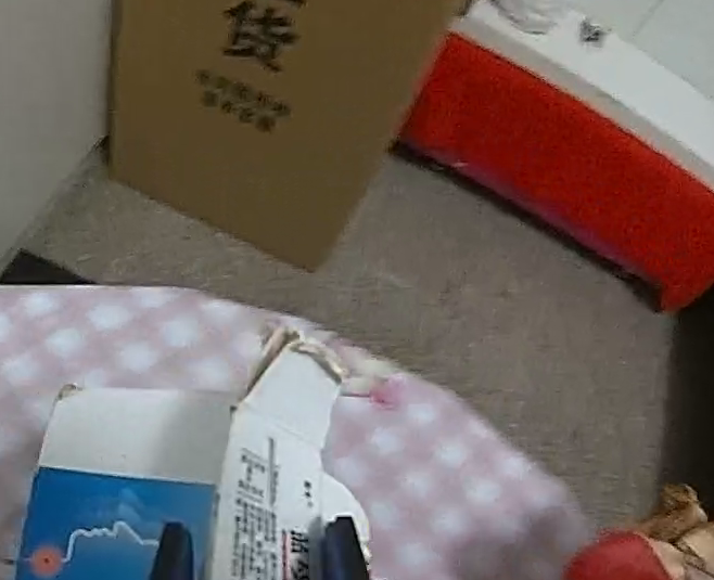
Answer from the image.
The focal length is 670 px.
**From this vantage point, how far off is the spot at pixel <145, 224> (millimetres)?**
About 1164 millimetres

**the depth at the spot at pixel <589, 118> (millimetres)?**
About 1193 millimetres

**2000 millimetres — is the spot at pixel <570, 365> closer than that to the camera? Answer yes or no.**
Yes

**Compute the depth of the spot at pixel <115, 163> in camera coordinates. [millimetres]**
About 1157 millimetres

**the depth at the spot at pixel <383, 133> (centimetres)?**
About 96.1 centimetres

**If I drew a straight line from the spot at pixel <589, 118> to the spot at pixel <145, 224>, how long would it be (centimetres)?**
About 85.2 centimetres

